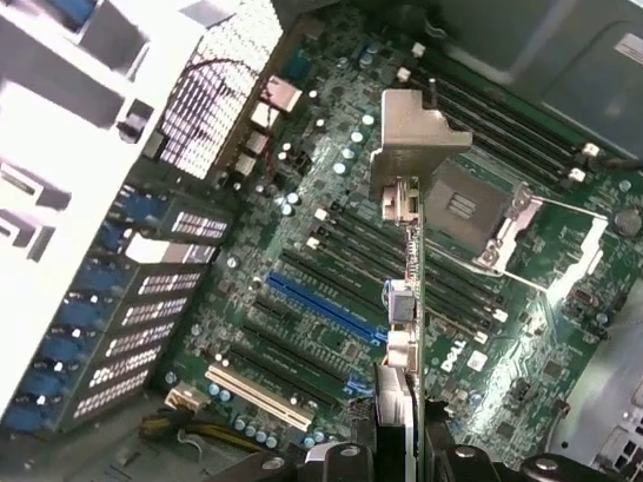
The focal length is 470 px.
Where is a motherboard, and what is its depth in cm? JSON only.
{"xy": [539, 239], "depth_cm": 34.4}
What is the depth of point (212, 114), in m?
0.27
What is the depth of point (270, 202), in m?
0.34
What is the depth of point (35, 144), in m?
0.36
